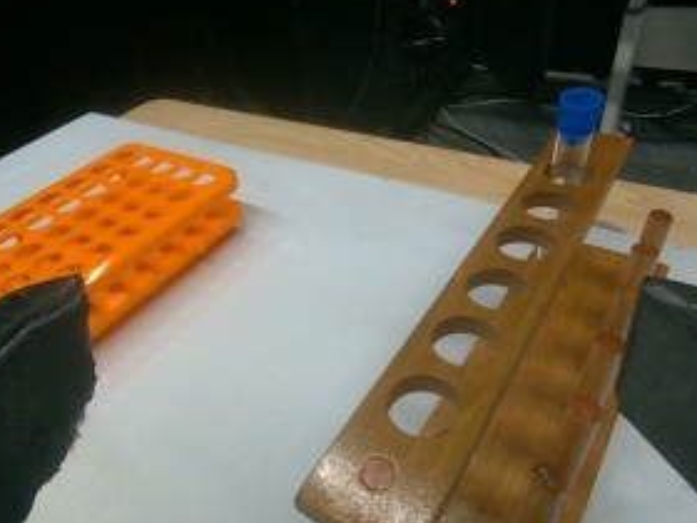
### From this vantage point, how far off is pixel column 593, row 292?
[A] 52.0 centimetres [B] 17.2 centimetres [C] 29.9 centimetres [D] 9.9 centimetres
C

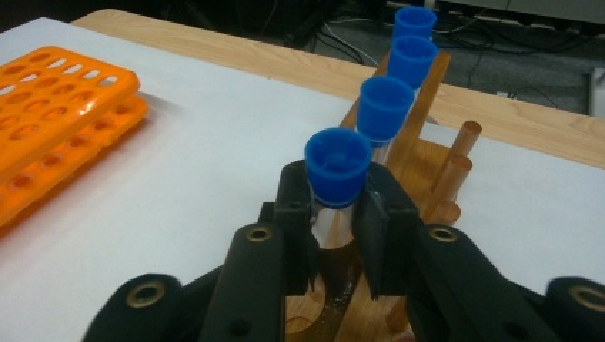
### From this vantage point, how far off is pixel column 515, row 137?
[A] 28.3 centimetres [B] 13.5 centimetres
A

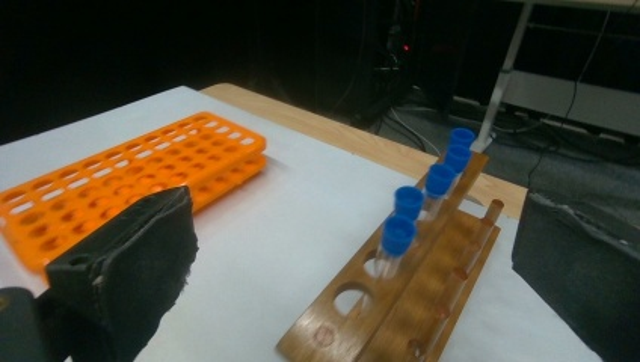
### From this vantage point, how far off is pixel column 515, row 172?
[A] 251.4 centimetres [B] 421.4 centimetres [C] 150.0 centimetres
C

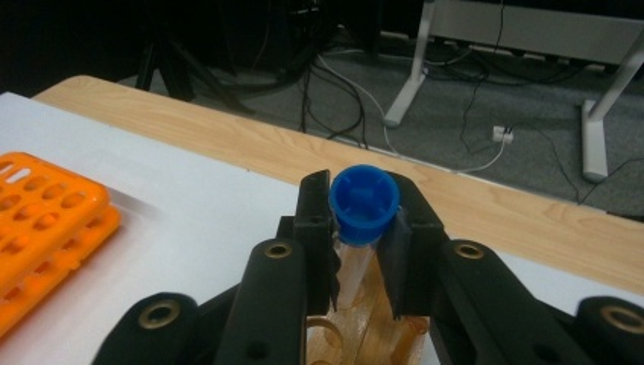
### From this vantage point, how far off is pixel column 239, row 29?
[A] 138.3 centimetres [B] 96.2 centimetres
A

